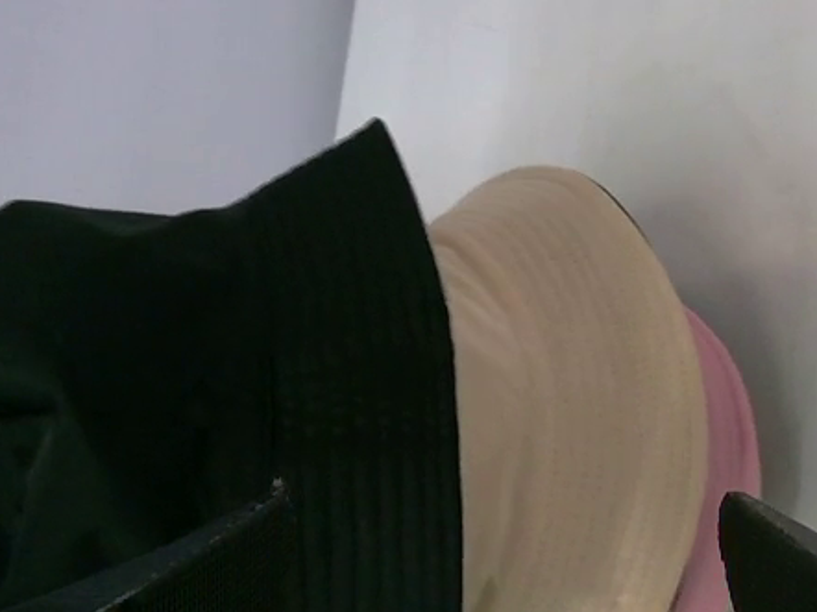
Question: After rotating the picture half a turn, is the black hat at (x=298, y=304) on the right or left of the cream hat at (x=583, y=411)?
Answer: Right

Question: Poking the cream hat at (x=583, y=411) so it drifts away from the black hat at (x=298, y=304): left or right side, as the camera sees it?
Answer: Left

Question: If a printer prints this photo starting from its top edge, which of the cream hat at (x=583, y=411) or the black hat at (x=298, y=304) gets printed first?
Answer: The black hat

